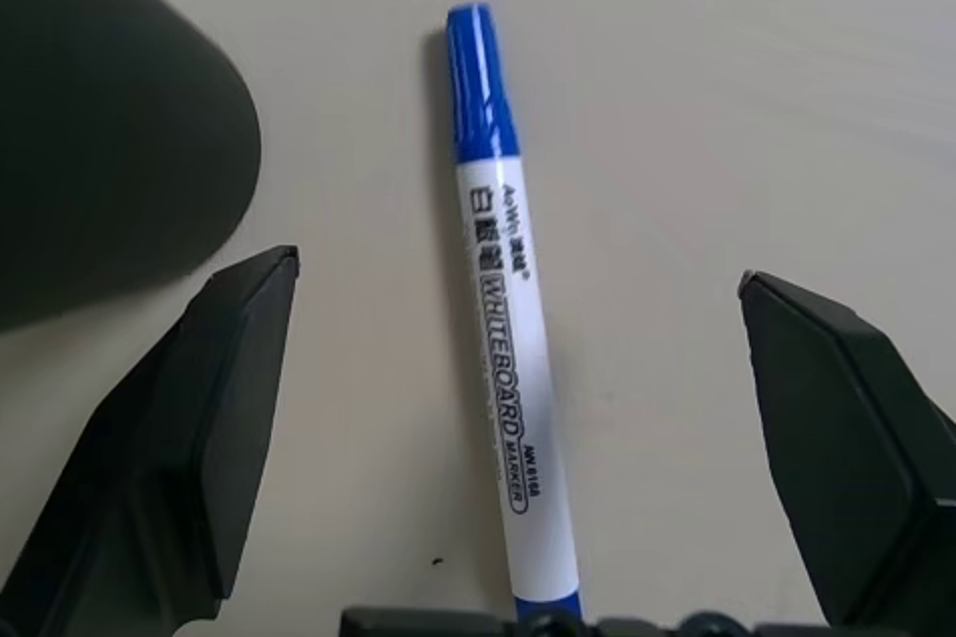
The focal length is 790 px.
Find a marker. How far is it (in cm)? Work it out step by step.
Pixel: (491, 171)
Endpoints: (479, 315), (541, 307)
Span in the image = sqrt((541 - 479)**2 + (315 - 307)**2) = 63 px
Real span ~ 1.2 cm
Depth = focal length * real span / span in the image = 790 * 1.2 / 63 = 15.0 cm
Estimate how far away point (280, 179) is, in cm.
16.6
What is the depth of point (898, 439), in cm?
8.0
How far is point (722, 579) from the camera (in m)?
0.16
